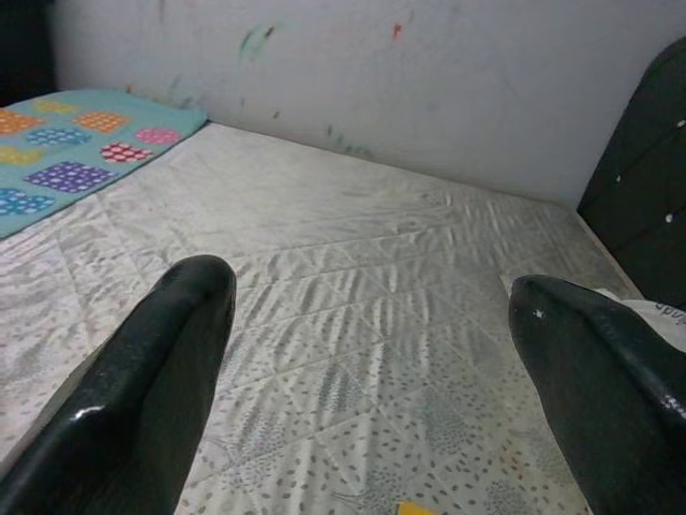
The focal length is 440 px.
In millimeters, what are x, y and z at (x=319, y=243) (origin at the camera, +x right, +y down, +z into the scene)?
(-57, -31, 886)

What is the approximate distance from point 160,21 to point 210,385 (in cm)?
154.2

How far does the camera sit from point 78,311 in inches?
23.75

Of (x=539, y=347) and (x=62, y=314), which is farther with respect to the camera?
(x=62, y=314)

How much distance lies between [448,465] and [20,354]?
1.730ft

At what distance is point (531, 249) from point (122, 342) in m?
1.097

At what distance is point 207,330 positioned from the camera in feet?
0.267

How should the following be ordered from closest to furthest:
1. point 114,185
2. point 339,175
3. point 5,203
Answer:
point 5,203 → point 114,185 → point 339,175

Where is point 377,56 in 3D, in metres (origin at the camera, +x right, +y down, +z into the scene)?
(0.087, -0.588, 1.271)

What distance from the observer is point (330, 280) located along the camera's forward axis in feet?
2.562

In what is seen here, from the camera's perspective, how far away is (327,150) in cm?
140.4

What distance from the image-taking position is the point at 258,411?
519 millimetres

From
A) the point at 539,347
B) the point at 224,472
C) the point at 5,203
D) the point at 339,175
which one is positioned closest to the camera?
the point at 539,347

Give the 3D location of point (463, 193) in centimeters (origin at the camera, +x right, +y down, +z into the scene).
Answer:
(33.8, -18.9, 128.1)

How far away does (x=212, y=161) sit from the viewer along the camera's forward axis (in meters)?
1.137

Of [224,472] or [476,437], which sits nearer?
[224,472]

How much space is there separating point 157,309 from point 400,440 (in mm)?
507

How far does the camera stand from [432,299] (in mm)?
793

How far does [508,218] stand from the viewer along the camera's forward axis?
1190 mm

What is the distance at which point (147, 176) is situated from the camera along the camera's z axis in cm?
99.3

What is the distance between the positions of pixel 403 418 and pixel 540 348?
1.650 feet

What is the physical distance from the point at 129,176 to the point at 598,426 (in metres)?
1.070
